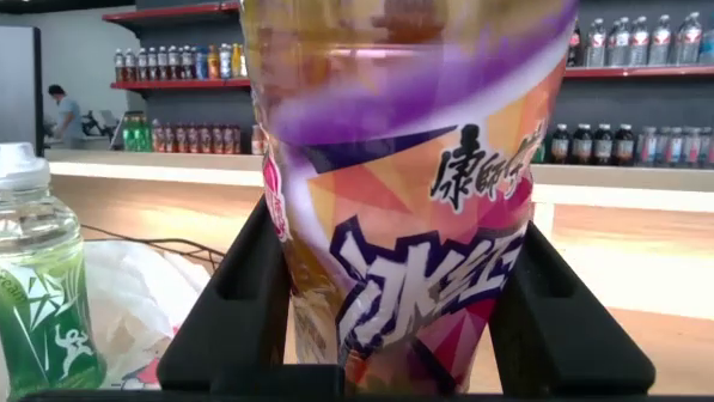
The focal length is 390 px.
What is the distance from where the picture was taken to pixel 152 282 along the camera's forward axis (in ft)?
1.38

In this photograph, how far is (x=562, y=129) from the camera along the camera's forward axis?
6.149 feet

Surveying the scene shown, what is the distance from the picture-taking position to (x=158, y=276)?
422 mm

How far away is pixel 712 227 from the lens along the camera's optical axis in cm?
42.9

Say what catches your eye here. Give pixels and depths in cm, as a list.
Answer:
- tea bottle (409, 186): 6.9 cm
- green bottle (38, 279): 30.4 cm

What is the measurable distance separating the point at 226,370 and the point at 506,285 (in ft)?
0.20

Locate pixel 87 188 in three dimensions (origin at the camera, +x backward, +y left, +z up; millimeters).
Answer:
(-702, 485, 23)

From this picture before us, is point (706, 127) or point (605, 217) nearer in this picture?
point (605, 217)

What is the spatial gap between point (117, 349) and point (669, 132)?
7.038 ft

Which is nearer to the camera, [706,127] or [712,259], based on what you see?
[712,259]

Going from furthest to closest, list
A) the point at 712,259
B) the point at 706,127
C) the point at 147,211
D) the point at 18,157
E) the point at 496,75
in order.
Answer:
the point at 706,127 > the point at 147,211 > the point at 712,259 > the point at 18,157 > the point at 496,75

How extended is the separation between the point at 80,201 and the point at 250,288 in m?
0.79

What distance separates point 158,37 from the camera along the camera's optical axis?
2248 millimetres

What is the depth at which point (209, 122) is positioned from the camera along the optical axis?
7.565 ft

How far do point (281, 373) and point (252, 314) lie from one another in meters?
0.02

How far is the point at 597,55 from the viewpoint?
179.0cm

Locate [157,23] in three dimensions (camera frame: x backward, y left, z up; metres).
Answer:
(-2.209, 1.137, 1.012)

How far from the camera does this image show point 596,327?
0.241ft
